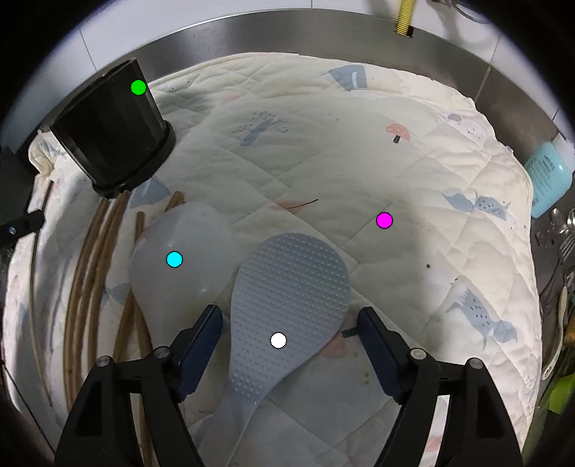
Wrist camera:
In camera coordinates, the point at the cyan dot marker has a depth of 5.0 in.
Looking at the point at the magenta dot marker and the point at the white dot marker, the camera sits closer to the point at the white dot marker.
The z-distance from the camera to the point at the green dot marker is 4.6 in.
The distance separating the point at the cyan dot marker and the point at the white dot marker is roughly 3.2 in.
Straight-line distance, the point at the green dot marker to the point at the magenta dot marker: 9.0 in.
